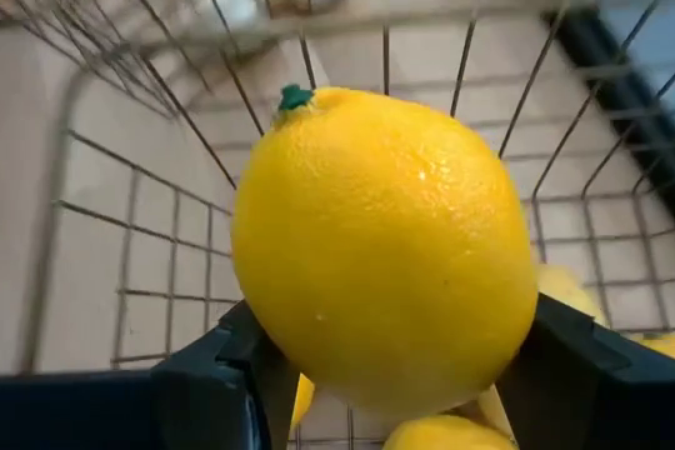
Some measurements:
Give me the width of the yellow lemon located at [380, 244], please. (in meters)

My estimate is 0.058 m.

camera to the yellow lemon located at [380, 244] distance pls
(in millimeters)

Estimated at 63 mm.

